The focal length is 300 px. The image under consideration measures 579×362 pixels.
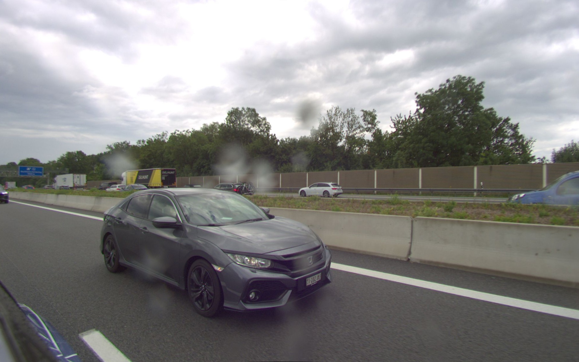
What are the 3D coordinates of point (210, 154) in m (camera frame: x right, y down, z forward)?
(-14.86, -4.88, 59.99)

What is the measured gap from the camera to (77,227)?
10.8 meters

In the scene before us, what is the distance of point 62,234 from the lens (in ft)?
30.3

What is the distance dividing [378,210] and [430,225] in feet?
6.58

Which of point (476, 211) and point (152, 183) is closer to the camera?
point (476, 211)

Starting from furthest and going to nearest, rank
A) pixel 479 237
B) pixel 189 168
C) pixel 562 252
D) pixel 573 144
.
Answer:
pixel 189 168 → pixel 573 144 → pixel 479 237 → pixel 562 252

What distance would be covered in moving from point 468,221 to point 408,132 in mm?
38728

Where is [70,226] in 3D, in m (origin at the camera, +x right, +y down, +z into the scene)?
(-7.96, 1.68, 11.15)

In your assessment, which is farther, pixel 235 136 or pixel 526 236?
pixel 235 136

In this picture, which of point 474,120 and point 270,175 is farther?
point 270,175

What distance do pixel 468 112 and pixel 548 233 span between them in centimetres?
3471

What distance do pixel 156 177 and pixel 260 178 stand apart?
17.6 metres

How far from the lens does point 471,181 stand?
2866 cm

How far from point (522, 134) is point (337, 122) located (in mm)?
22429

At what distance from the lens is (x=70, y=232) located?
969 centimetres

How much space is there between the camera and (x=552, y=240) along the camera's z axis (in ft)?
14.5

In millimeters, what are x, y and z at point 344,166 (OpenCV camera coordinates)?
(9241, -2103, 47042)

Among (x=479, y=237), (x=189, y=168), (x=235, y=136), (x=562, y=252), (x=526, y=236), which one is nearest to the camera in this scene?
(x=562, y=252)

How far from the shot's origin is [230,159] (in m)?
59.7

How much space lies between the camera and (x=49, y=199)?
24.7 m

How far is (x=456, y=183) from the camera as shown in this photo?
1161 inches

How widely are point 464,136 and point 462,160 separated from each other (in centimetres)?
252

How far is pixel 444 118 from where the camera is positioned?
32674mm
